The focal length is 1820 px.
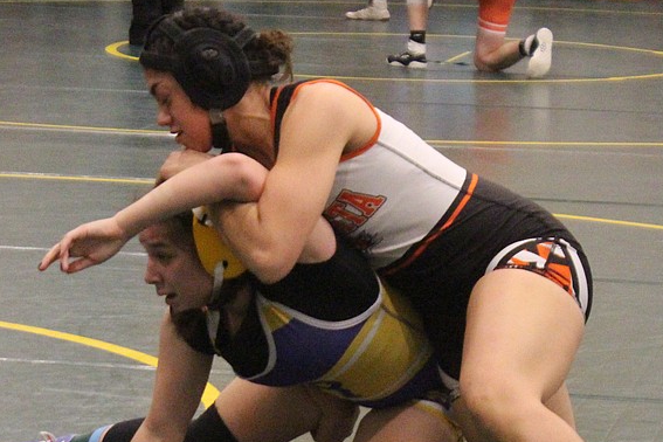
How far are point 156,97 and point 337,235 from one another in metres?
0.41

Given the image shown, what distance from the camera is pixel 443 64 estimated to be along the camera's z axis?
1124 centimetres

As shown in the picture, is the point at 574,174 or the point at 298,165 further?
the point at 574,174

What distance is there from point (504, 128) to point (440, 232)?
5.38m

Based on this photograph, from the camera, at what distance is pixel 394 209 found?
3255mm

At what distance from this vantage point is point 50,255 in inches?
117

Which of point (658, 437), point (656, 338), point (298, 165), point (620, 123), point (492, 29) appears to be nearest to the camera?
point (298, 165)

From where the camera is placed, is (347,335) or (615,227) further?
(615,227)

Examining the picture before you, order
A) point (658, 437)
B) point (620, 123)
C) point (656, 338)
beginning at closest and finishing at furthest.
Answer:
point (658, 437) → point (656, 338) → point (620, 123)

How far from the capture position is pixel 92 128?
8461mm

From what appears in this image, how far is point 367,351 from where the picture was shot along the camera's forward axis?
324 cm

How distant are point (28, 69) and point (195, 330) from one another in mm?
7553

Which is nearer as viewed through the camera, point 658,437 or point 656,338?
point 658,437

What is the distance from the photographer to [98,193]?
268 inches

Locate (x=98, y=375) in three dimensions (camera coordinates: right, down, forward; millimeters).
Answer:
(-564, 375, 4377)

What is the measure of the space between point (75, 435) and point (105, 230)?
0.92 meters

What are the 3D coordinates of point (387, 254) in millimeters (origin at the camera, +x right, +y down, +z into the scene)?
(102, 61, 3301)

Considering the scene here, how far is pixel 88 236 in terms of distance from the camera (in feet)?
9.75

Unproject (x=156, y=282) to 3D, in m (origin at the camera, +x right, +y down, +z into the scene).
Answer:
(-0.31, 0.11, 3.17)

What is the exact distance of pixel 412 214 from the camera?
327cm

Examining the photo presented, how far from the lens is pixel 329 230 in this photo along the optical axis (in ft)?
10.4

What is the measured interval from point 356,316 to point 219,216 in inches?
14.0

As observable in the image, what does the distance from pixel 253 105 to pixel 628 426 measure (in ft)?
4.57
